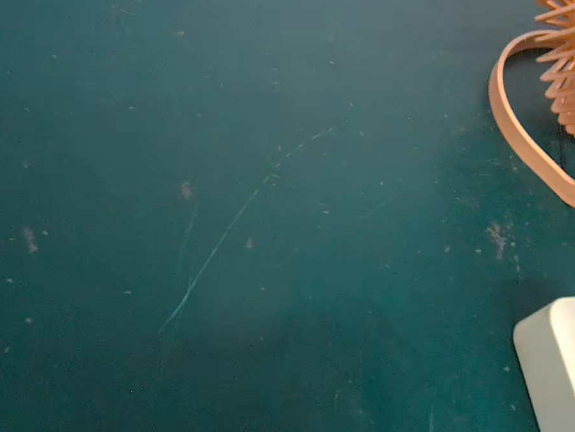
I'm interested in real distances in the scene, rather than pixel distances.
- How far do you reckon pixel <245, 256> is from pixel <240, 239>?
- 0.008 meters
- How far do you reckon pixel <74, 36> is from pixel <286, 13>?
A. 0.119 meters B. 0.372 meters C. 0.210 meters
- A
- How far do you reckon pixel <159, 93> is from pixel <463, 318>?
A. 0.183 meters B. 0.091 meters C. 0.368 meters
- A
